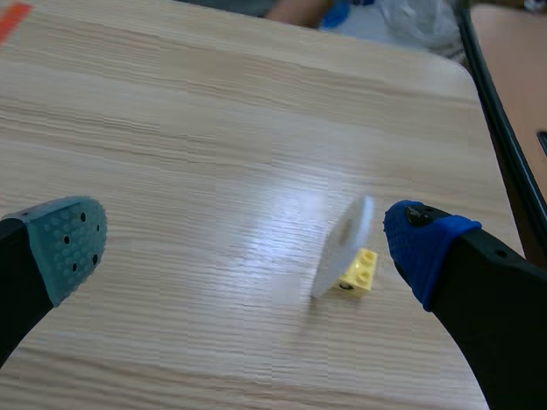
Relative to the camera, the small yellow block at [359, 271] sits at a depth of 26 centimeters.
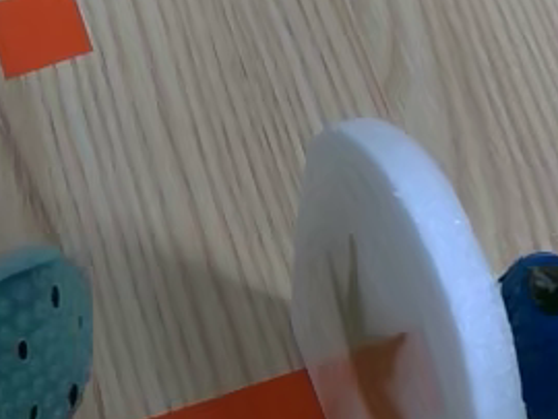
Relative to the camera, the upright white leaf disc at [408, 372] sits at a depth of 9 centimeters.
